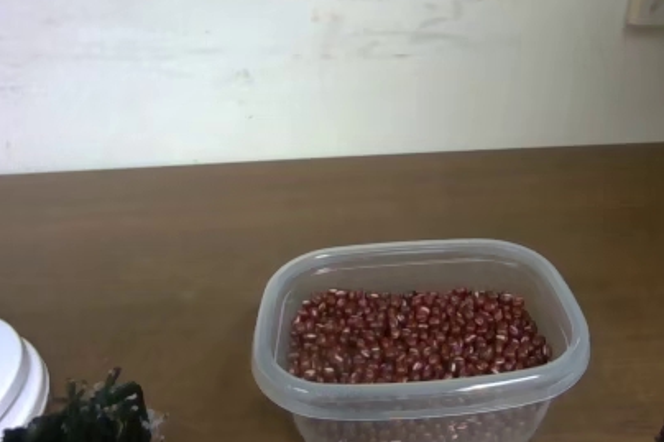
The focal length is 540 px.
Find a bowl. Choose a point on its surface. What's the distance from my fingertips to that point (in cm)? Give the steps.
Where the fingertips would meet: at (409, 413), depth: about 9.5 cm
Bowl: at (380, 424), depth: about 24.2 cm
Ahead = object depth - fingertip depth = 24.2 - 9.5 = 14.7 cm
Right of the fingertips: about -1.4 cm
Down from the fingertips: about 5.9 cm
Total distance = sqrt(ahead^2 + right^2 + down^2) = sqrt(14.7^2 + (-1.4)^2 + 5.9^2) = 15.9 cm
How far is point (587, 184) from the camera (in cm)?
56.6
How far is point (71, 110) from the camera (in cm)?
56.7
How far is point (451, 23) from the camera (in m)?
0.570
